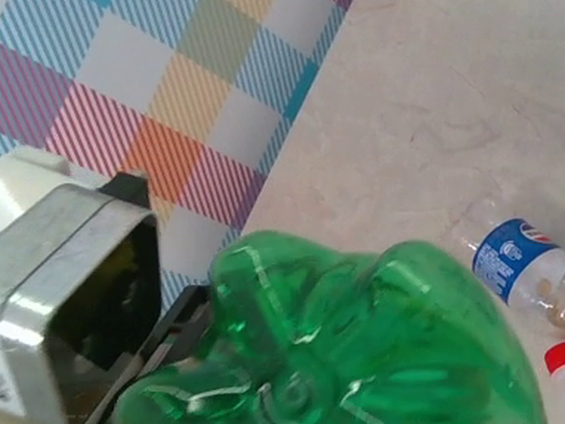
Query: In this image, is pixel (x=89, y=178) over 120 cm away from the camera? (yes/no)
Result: no
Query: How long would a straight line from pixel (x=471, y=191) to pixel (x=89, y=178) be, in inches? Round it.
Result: 18 in
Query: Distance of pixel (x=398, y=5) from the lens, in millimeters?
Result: 697 mm
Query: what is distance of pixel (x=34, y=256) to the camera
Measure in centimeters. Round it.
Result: 12 cm
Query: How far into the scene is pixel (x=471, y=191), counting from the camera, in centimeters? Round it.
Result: 52 cm
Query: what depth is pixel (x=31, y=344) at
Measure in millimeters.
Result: 119 mm
